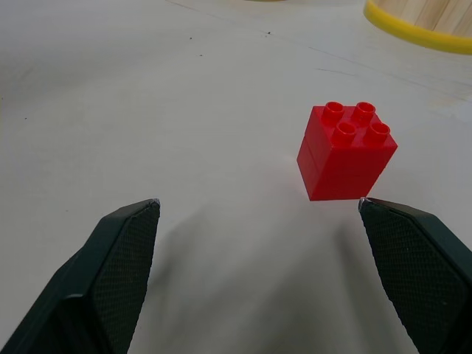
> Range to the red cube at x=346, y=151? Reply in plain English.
4.5 inches from the camera.
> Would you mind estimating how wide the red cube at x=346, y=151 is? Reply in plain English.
Something like 1.8 inches.
